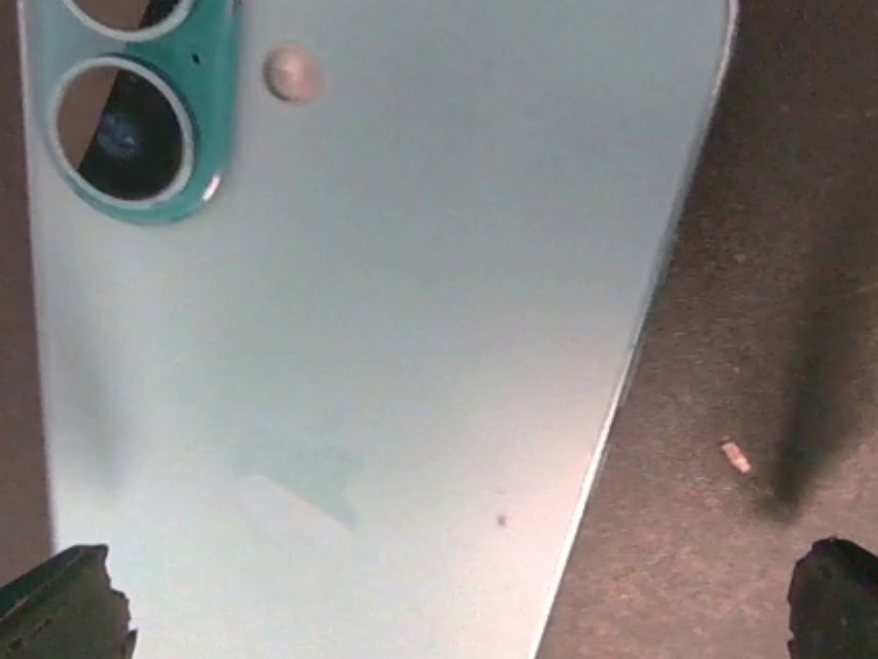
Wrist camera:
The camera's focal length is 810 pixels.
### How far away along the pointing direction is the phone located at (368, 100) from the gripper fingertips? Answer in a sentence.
The forward offset of the phone from the gripper's fingertips along the approach axis is 1.8 centimeters.

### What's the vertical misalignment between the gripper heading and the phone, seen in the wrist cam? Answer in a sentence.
The up/down offset of the phone from the tool axis, in the gripper's frame, is 5.3 centimeters up.

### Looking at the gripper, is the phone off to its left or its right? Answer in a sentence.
The side of the gripper that the phone is on is the left.

